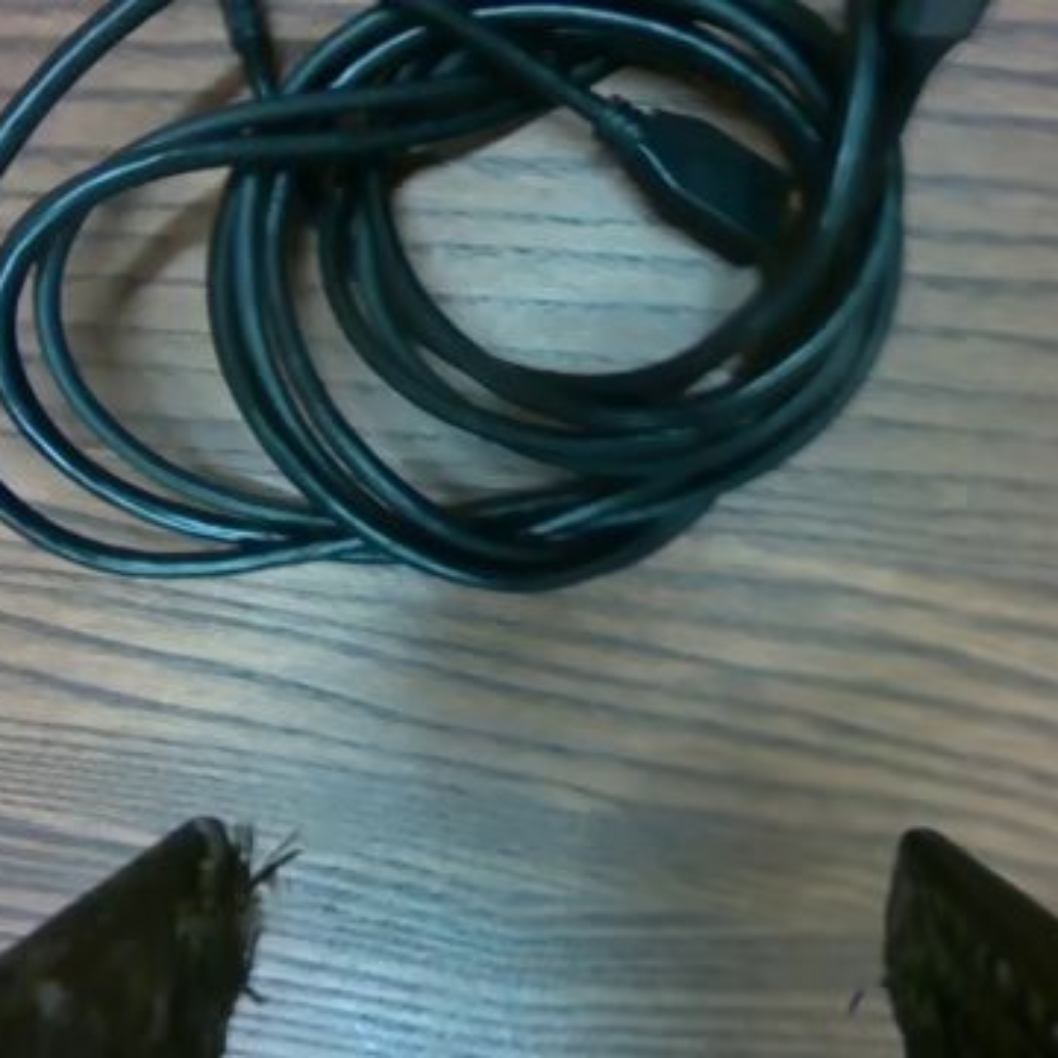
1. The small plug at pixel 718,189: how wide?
About 0.018 m
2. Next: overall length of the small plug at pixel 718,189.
About 0.038 m
